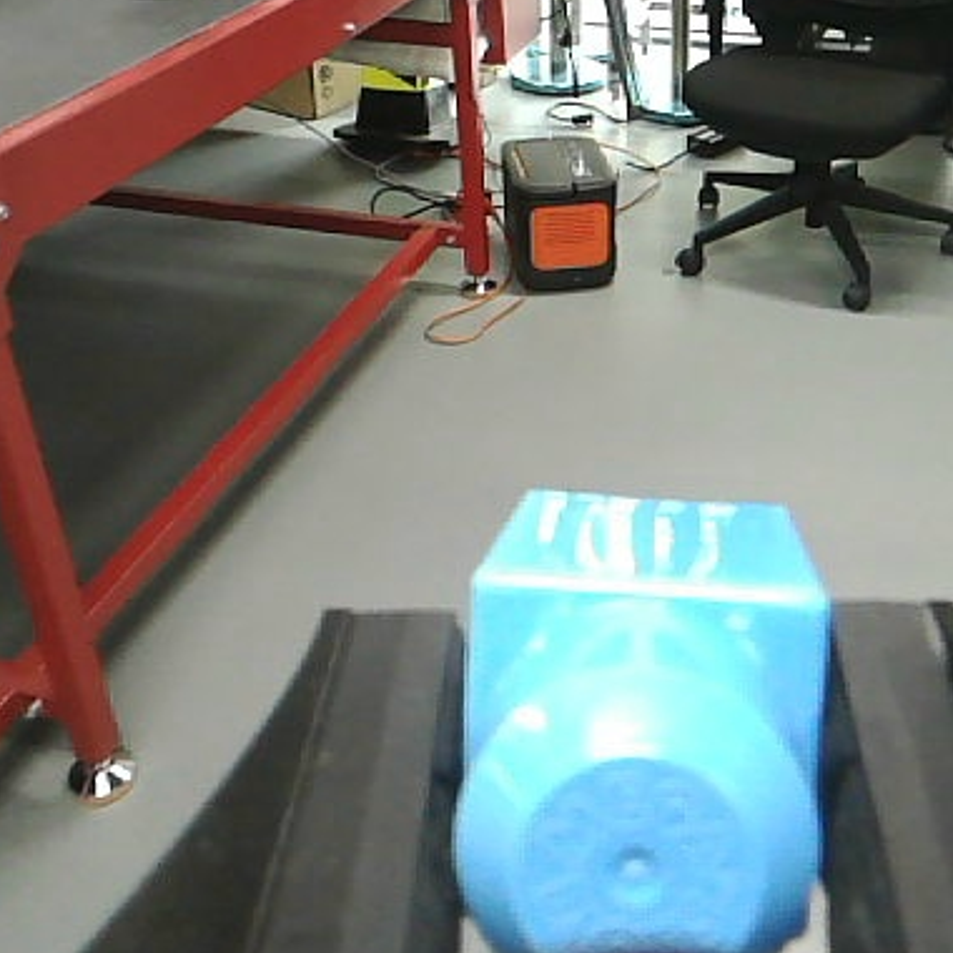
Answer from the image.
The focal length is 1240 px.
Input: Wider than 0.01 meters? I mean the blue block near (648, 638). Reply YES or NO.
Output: YES
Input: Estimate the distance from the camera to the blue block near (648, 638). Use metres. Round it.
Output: ~0.09 meters
